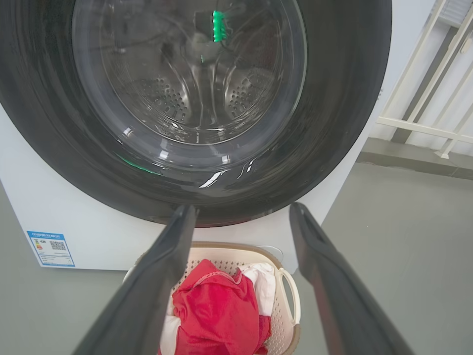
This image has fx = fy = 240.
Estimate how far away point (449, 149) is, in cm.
138.0
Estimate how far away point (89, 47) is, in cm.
30.9
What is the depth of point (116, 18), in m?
0.311
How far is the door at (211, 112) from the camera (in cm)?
31.6
